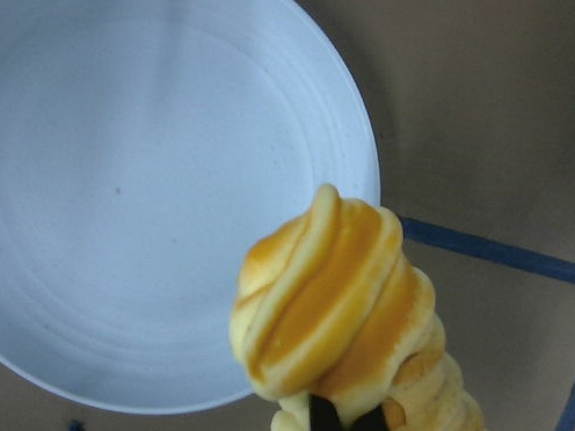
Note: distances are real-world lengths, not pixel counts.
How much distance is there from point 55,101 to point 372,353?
0.610ft

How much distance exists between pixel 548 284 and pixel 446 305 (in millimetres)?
51

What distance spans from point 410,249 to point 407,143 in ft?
0.167

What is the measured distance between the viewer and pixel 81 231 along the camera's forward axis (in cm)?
25.6

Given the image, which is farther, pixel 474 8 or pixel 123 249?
pixel 123 249

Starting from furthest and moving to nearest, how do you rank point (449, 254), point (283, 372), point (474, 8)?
point (449, 254), point (474, 8), point (283, 372)

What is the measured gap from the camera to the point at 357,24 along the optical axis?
23.6 cm

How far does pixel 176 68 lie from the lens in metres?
0.240

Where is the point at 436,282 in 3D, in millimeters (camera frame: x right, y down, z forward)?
(73, 32, 260)

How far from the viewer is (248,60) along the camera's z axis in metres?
0.236

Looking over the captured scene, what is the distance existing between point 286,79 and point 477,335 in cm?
15.5

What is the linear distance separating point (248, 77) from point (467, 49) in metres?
0.098

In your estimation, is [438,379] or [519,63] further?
[519,63]

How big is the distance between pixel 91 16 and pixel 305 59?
3.73 inches

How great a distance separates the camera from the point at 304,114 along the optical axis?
0.779ft

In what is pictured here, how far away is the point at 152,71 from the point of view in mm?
240

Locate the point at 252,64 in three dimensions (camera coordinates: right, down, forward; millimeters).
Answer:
(-15, -66, 236)

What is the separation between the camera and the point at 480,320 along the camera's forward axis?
0.867 ft

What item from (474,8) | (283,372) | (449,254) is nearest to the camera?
(283,372)

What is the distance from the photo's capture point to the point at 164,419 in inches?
11.00

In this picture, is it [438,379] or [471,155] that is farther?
[471,155]

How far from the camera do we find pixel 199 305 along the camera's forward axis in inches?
10.42

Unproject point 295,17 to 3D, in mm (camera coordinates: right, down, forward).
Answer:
(3, -78, 214)
